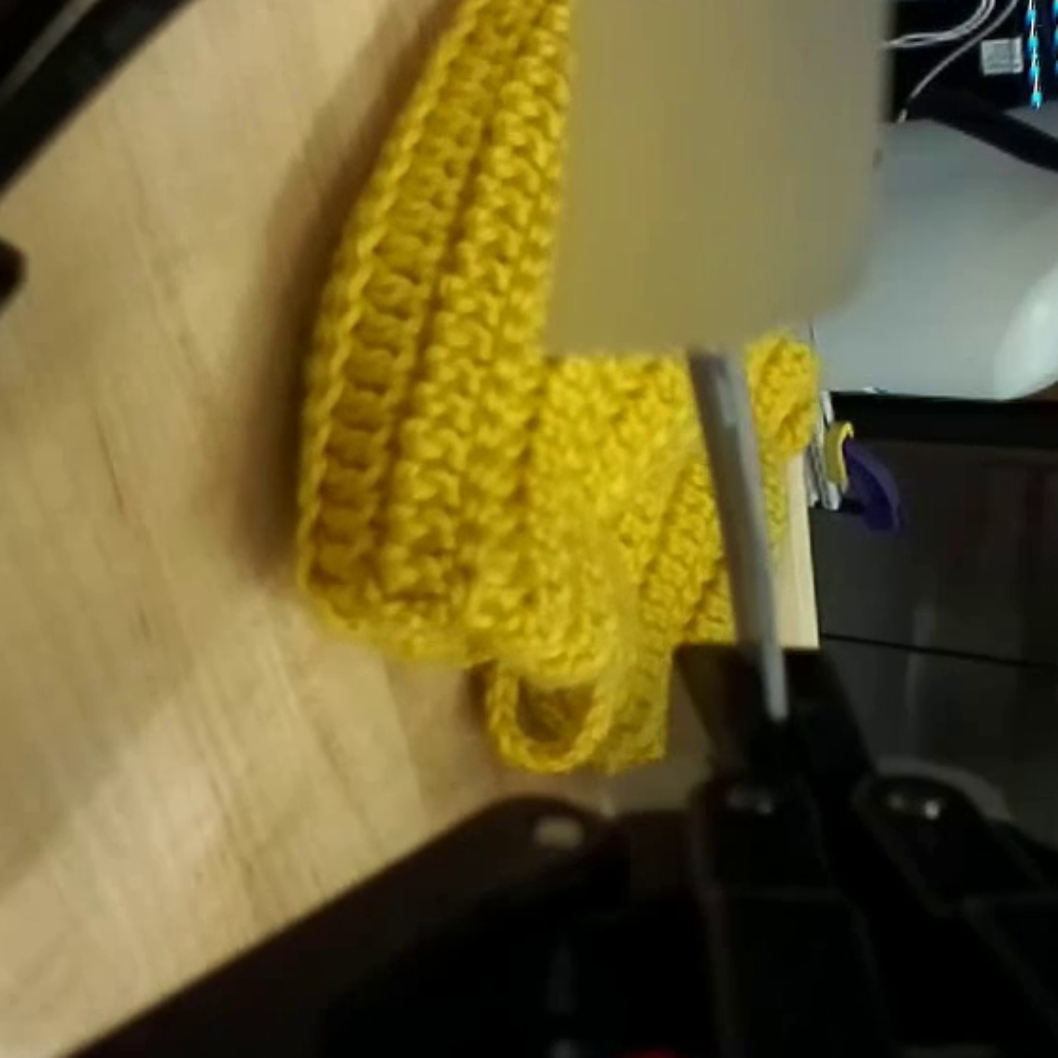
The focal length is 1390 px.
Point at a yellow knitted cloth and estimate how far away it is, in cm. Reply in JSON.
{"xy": [504, 479], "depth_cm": 23.8}
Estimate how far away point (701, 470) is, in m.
0.358
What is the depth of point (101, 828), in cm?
22.7
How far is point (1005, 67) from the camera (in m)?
0.883
